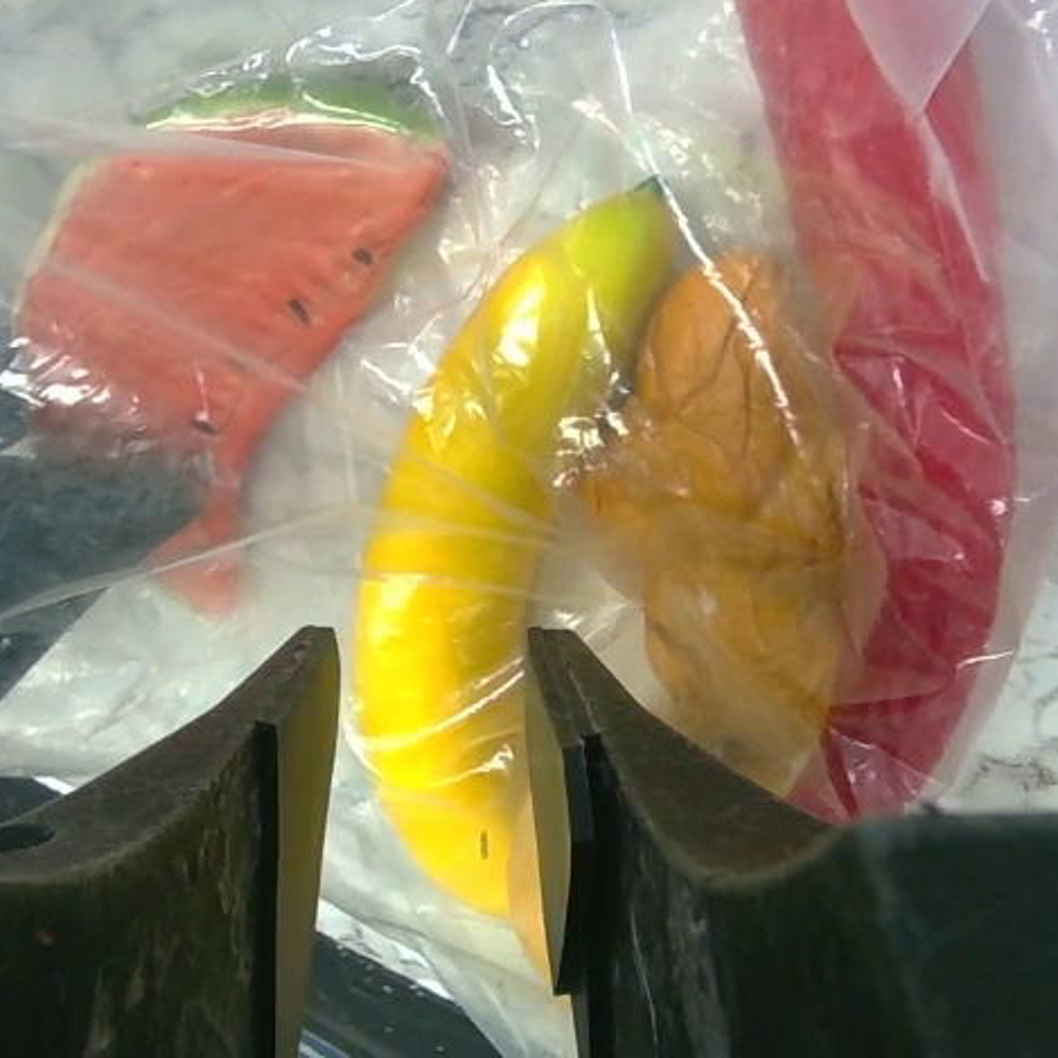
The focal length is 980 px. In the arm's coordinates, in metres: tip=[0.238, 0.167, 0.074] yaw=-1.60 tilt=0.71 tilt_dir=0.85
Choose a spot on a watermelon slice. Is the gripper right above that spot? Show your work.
Watermelon slice: pixel (222, 244)
Spot straight below the gripper: (538, 561)
Gap right in the picture ≈ -0.073 m
Gap up in the picture ≈ 0.048 m
Picture right, in the arm's axes = (cos(yaw), sin(yaw)) = (cos(-1.60), sin(-1.60)) = (-0.029, -1.000)
Picture up, in the arm's axes = (-sin(yaw), cos(yaw)) = (1.000, -0.029)
Move = gap right × picture right + gap up × picture up = -0.073 × (-0.029, -1.000) + 0.048 × (1.000, -0.029) = (0.050, 0.072) m
New position = tip + move = (0.238, 0.167) + (0.050, 0.072) = (0.288, 0.239) m
Distance to move = √(0.050² + 0.072²) = 0.088 m
Lined up (within 0.02 m)? 0.088 ≥ 0.02, so no
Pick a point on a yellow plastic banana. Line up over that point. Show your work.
Yellow plastic banana: pixel (547, 337)
Spot straight below the gripper: (538, 561)
Gap right in the picture ≈ -0.001 m
Gap up in the picture ≈ 0.039 m
Picture right, in the arm's axes = (cos(yaw), sin(yaw)) = (cos(-1.60), sin(-1.60)) = (-0.029, -1.000)
Picture up, in the arm's axes = (-sin(yaw), cos(yaw)) = (1.000, -0.029)
Move = gap right × picture right + gap up × picture up = -0.001 × (-0.029, -1.000) + 0.039 × (1.000, -0.029) = (0.039, 0.000) m
New position = tip + move = (0.238, 0.167) + (0.039, 0.000) = (0.277, 0.167) m
Distance to move = √(0.039² + 0.000²) = 0.039 m
Lined up before moving (within 0.02 m)? 0.039 ≥ 0.02, so no
